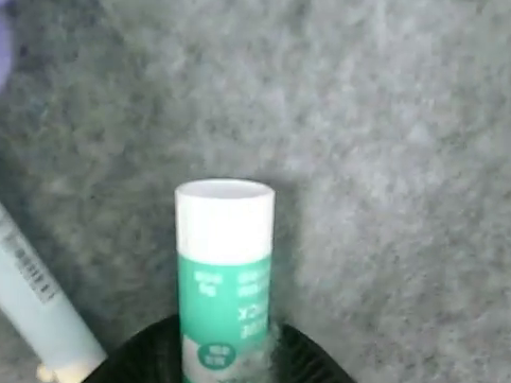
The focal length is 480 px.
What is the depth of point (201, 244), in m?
0.090
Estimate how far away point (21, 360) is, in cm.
12.0
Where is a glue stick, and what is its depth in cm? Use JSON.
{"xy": [225, 214], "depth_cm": 8.7}
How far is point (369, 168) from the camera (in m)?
0.109
